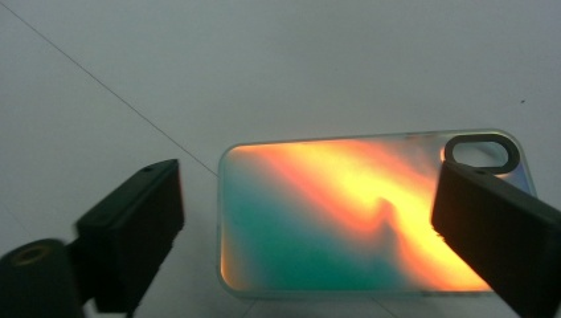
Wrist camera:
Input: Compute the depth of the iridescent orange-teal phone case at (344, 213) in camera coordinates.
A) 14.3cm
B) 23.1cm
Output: A
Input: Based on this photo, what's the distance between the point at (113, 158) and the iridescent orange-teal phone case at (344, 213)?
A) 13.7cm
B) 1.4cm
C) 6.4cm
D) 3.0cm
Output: A
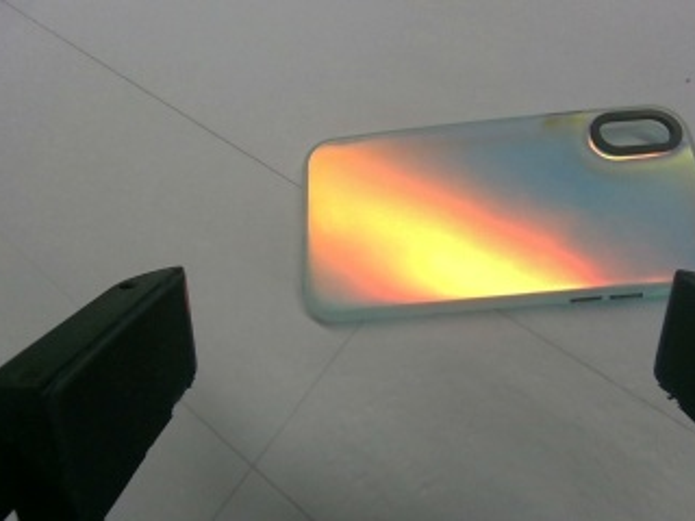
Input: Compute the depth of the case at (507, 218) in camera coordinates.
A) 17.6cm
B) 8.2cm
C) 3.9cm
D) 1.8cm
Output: A
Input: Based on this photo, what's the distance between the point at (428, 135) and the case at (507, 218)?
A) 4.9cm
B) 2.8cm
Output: A
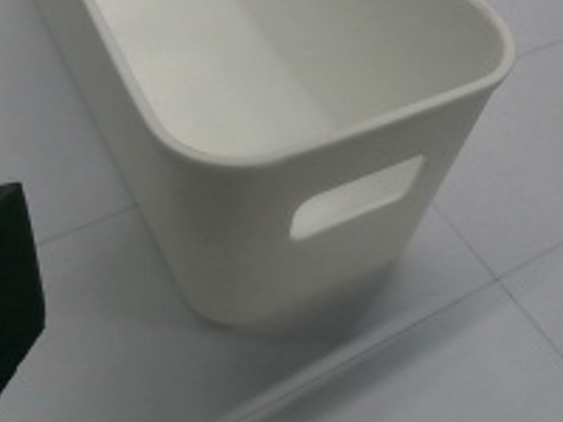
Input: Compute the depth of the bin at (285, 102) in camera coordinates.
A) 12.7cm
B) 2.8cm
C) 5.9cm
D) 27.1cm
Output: D
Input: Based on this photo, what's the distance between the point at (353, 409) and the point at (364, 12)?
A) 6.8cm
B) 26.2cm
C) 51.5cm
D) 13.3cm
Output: D
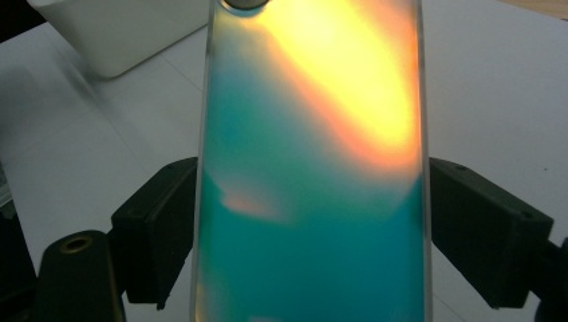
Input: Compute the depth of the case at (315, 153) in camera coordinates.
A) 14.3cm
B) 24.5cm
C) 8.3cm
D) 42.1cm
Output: C
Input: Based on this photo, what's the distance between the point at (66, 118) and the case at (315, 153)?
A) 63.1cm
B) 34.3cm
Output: B
